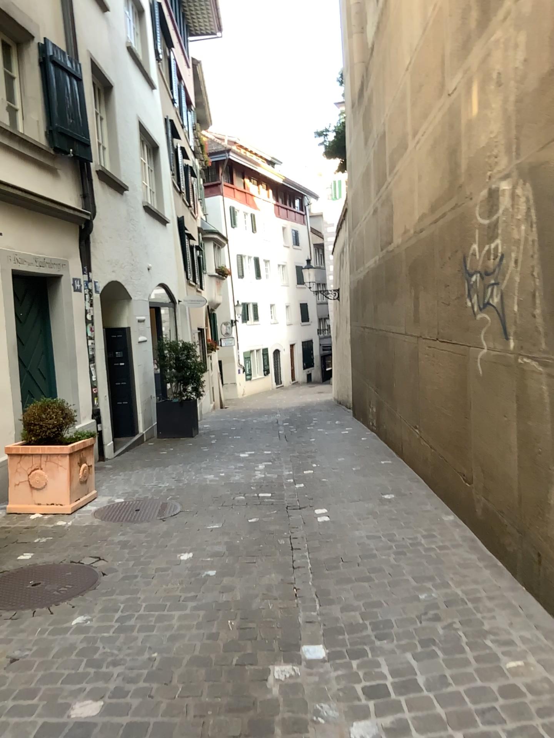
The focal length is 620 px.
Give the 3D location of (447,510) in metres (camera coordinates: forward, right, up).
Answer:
(4.46, 1.24, -1.08)

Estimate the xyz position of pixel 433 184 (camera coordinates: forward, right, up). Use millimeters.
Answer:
(4660, 1184, 1331)

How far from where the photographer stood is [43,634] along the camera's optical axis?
2.84 metres

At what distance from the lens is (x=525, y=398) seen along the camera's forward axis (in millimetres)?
2916

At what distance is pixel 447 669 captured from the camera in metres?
2.37

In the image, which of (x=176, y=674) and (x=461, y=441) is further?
(x=461, y=441)

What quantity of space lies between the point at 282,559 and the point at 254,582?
37 cm

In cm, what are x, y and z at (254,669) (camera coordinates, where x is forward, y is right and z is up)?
(246, -9, -123)

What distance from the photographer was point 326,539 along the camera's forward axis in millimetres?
4008

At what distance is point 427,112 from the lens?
4.73m

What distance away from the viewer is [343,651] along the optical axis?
2570 mm

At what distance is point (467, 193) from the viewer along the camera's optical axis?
370cm

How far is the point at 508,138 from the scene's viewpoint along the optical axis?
2.94m

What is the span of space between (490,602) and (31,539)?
9.99 ft

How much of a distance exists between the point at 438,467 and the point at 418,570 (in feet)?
5.05

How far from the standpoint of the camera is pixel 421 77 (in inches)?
194

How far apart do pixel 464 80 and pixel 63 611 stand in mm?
3703

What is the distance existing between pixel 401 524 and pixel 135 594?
184cm

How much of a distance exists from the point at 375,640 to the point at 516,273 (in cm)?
179
